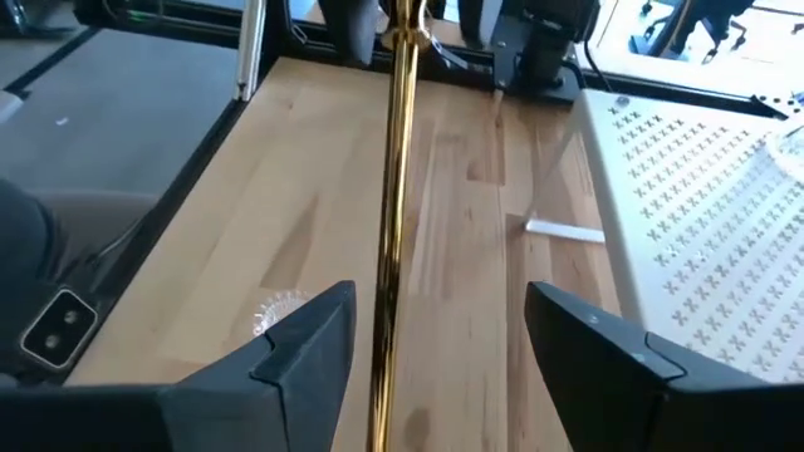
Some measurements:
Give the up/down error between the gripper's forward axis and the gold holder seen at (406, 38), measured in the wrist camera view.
Looks like 6.3 cm up.
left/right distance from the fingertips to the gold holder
Close to 1.1 cm left.
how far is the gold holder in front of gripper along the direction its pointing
0.9 cm from the fingertips.
